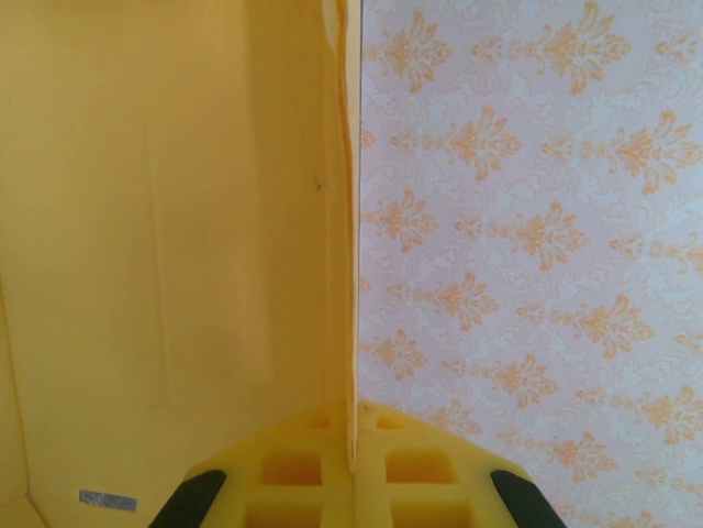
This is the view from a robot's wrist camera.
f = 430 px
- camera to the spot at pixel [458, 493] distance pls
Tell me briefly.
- About 5.9 centimeters.
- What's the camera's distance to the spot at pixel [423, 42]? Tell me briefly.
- 34.4 centimeters from the camera.
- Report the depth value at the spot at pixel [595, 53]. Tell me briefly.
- 30.6 centimeters from the camera.
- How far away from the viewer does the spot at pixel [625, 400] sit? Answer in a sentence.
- It's 37.9 centimeters away.
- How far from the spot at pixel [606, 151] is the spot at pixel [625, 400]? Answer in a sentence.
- That's roughly 22.1 centimeters.
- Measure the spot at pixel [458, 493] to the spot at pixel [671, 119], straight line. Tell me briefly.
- Straight line: 34.8 centimeters.
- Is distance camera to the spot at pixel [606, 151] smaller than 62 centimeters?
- Yes.
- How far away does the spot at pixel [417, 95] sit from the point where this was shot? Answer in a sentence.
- Its depth is about 35.8 centimeters.
